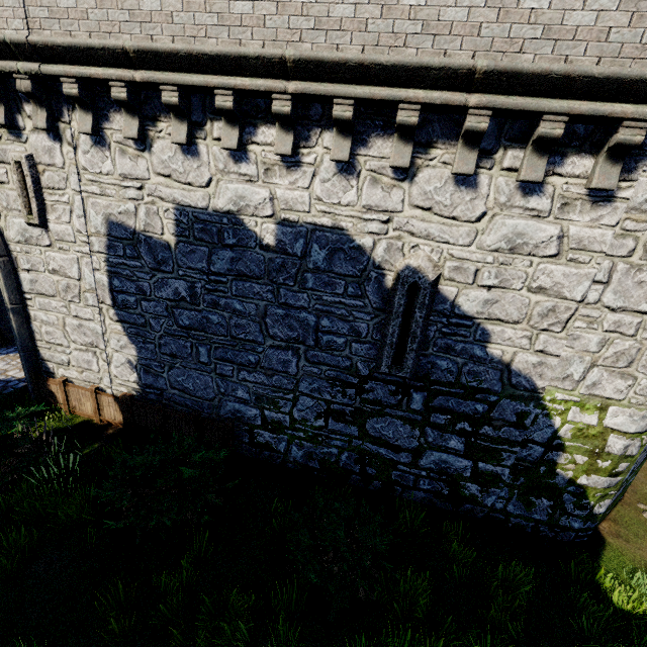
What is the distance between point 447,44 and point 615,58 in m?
2.06

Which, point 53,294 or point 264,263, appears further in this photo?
point 53,294

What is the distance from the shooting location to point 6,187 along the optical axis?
723 cm

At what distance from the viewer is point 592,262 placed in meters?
5.32

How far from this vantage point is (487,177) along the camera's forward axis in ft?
17.1

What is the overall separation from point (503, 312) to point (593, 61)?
11.9ft

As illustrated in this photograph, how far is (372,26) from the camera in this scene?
4477mm

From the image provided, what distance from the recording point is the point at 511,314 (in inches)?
231

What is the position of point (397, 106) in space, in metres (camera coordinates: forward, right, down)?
(4.98, 1.14, -3.34)

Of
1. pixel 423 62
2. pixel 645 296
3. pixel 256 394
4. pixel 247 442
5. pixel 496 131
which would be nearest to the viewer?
pixel 423 62

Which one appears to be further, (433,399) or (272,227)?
(433,399)

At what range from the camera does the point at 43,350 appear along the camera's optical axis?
28.8 feet

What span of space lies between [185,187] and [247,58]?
2527mm

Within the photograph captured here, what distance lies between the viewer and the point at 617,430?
6.19 m

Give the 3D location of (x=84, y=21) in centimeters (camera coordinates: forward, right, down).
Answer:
(525, -388, -490)

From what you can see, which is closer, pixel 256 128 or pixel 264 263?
pixel 256 128

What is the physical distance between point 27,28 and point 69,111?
1.21 m

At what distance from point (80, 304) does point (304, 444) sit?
6500 mm

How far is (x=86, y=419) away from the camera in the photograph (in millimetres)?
9125

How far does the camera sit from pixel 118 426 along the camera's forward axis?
29.6ft

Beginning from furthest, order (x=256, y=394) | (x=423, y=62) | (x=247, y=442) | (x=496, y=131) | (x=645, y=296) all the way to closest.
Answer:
(x=247, y=442) > (x=256, y=394) > (x=645, y=296) > (x=496, y=131) > (x=423, y=62)

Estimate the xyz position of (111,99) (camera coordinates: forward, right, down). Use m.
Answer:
(6.09, -3.98, -4.21)

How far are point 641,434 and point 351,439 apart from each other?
18.6 feet
